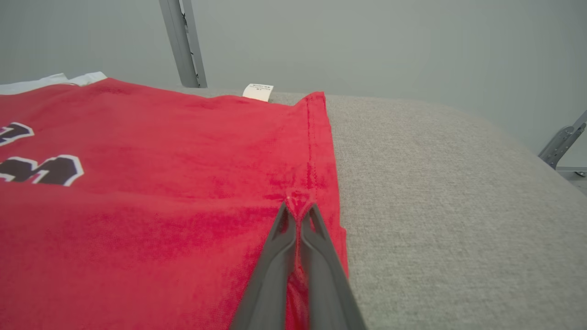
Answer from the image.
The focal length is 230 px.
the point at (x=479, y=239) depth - 12 centimetres
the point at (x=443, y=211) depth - 13 centimetres
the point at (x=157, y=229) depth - 10 centimetres
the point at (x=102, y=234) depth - 9 centimetres
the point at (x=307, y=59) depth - 50 centimetres
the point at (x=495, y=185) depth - 16 centimetres
